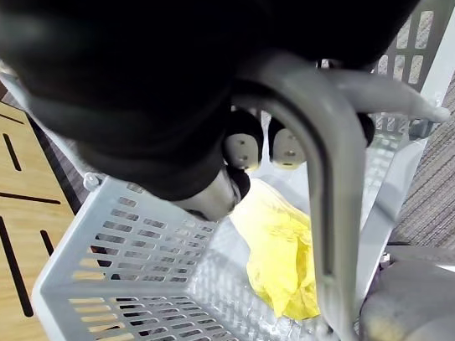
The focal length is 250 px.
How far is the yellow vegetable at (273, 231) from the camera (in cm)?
30.1
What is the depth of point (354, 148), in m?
0.060
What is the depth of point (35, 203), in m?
0.938
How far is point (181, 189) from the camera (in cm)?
7.8
